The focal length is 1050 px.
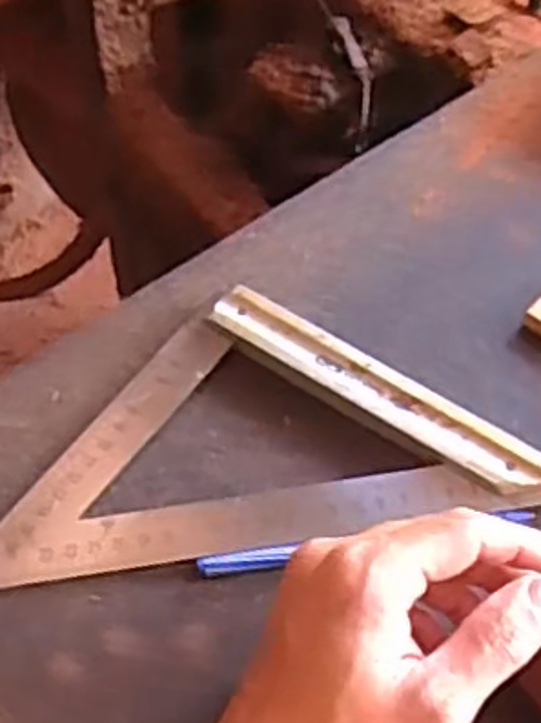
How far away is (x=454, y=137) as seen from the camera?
56.8 centimetres

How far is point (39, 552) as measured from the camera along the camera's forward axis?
1.393ft

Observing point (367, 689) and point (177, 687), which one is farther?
point (177, 687)

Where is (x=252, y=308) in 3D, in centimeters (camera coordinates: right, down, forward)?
(-0.8, -2.4, 48.5)

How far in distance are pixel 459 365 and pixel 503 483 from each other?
72 millimetres

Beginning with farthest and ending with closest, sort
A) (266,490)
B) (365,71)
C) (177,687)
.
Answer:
1. (365,71)
2. (266,490)
3. (177,687)

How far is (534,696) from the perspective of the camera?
379 mm

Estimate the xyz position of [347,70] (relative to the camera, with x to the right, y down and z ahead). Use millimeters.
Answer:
(48, -183, 687)

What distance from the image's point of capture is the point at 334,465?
45.3 centimetres

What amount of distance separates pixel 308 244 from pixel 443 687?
0.262 m

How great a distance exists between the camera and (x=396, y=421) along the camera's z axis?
1.487 feet

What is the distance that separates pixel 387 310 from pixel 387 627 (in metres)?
0.205

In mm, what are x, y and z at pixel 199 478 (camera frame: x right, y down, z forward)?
(-31, 51, 450)

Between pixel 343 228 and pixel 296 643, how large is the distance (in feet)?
0.839

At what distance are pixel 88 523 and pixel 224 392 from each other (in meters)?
0.087

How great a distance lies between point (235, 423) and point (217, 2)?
0.436 meters

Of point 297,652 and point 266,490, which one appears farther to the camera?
point 266,490

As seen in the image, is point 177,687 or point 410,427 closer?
point 177,687

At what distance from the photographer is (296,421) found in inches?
18.37

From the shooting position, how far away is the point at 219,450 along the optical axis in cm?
45.8

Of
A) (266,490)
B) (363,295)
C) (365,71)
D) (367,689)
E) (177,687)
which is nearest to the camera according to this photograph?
(367,689)

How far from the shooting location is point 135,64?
0.748 meters

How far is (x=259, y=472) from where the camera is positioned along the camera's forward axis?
45.3 cm
